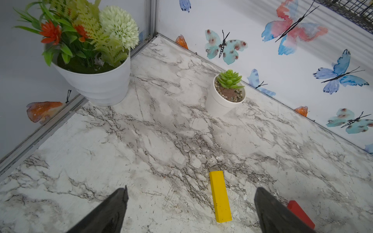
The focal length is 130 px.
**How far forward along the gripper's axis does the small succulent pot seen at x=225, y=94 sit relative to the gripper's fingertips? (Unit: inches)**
approx. 10.1 in

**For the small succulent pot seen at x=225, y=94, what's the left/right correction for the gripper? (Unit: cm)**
right by 9.6 cm

